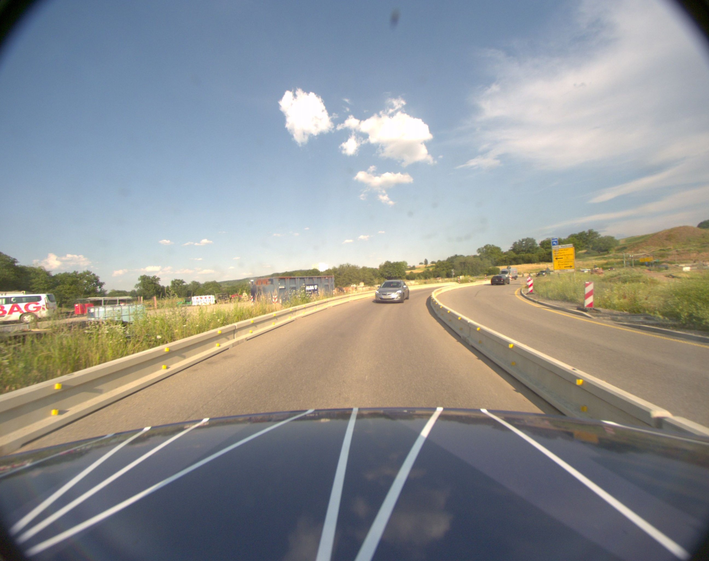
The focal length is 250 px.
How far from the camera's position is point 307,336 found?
737 centimetres

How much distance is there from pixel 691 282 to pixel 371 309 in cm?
1078

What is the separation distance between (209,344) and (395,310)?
9.18 metres

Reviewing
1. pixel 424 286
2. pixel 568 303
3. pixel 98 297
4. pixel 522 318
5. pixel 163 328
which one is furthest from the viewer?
pixel 424 286

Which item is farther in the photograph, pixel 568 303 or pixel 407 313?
pixel 568 303

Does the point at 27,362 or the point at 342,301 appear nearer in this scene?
the point at 27,362

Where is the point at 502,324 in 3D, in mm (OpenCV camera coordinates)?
(5150, 1439, 8722)

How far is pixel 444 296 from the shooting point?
68.2ft

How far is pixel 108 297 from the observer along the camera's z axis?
2505cm

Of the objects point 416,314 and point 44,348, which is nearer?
point 44,348

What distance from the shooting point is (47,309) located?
17519mm

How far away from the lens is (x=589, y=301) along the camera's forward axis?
9996 mm

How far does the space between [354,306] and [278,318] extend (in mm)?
7200

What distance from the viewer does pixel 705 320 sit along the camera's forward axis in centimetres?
575

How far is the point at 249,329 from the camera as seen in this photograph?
654 cm

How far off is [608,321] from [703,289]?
2.52 metres

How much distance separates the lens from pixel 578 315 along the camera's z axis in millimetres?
9920

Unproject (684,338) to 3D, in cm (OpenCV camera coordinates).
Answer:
(793, 134, 601)

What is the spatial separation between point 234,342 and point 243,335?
38cm

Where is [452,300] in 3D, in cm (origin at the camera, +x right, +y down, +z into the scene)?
(670, 120, 1731)

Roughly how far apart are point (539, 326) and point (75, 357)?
10943 mm

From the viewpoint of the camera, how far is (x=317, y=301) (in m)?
12.5

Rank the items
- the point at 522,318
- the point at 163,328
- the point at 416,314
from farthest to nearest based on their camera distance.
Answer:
the point at 416,314
the point at 522,318
the point at 163,328
